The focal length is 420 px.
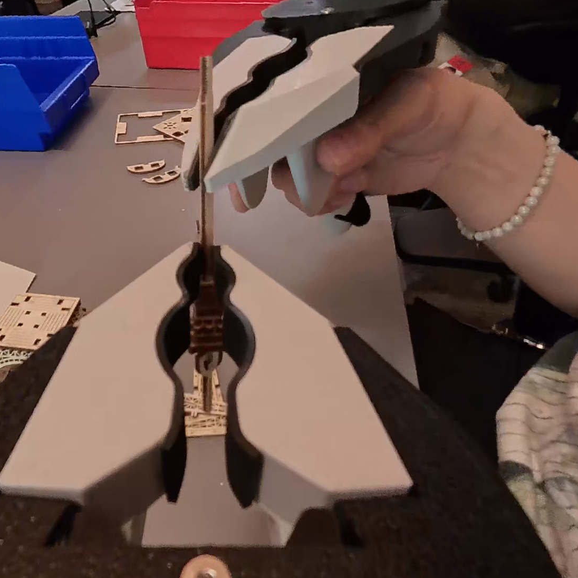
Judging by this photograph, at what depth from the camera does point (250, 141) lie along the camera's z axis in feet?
0.434

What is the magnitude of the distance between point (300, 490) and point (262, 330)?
38mm

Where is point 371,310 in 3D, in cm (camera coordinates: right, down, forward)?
(5.9, 1.6, 33.9)

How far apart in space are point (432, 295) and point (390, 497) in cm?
148.0

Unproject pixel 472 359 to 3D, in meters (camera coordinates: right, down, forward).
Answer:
(0.145, 0.058, 0.382)

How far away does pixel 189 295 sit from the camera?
0.379 ft

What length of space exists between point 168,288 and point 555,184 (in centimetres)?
27.2

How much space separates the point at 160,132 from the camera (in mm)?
526

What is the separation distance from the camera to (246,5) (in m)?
0.652

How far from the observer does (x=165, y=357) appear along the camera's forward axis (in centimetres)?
8.9

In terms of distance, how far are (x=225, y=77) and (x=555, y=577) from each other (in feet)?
0.531

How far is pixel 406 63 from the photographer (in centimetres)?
16.5

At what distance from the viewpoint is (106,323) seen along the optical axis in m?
0.091

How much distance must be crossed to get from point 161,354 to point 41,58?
68.8cm

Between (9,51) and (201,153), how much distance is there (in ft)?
2.146

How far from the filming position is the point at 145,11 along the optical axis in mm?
659

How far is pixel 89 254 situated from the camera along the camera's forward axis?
354mm

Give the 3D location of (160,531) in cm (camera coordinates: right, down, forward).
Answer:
(-6.6, 12.4, 20.8)
